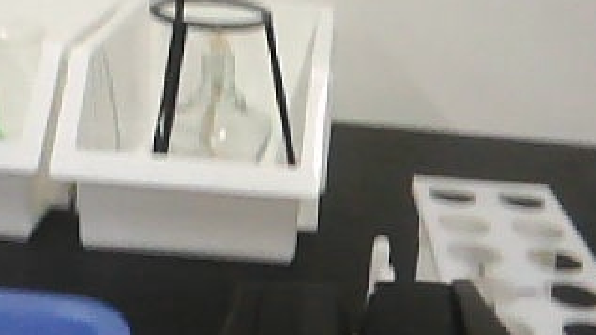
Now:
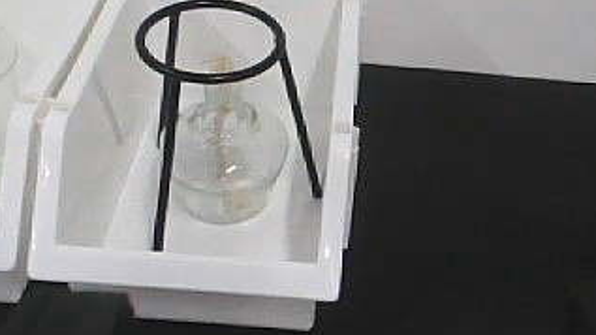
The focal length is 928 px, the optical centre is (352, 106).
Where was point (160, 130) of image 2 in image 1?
[164, 91]
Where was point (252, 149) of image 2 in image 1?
[240, 127]
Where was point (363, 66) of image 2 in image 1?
[333, 125]
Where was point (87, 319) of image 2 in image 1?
on the gripper
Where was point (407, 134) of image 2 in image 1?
[373, 160]
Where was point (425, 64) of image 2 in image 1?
[388, 123]
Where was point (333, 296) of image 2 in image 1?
[314, 190]
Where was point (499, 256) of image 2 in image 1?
hidden
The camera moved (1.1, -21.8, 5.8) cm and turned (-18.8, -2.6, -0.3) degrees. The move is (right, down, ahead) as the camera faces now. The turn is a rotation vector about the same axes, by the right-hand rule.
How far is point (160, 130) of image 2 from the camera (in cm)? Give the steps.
Match in image 1: (164, 91)
Lens distortion: small
With the camera's turn undone = (164, 91) rotated by (18.8, 2.6, 0.3) degrees = (199, -226)
Parallax in y = -226 − 130 = -356 px
Pixels from centre = -226 − 106 = -332 px
Depth = (focal length × move down − pixels from centre × move ahead) ÷ parallax = (928 × (-21.8) − (-332) × 5.8) ÷ (-356) = (-20230.4 − (-1925.6)) ÷ (-356) = -18304.8 ÷ (-356) = 51.4 cm
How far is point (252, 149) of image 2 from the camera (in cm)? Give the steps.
Match in image 1: (240, 127)
Lens distortion: small
With the camera's turn undone = (240, 127) rotated by (18.8, 2.6, 0.3) degrees = (279, -187)
Parallax in y = -187 − 149 = -336 px
Pixels from centre = -187 − 106 = -293 px
Depth = (focal length × move down − pixels from centre × move ahead) ÷ parallax = (928 × (-21.8) − (-293) × 5.8) ÷ (-336) = (-20230.4 − (-1699.4)) ÷ (-336) = -18531 ÷ (-336) = 55.2 cm
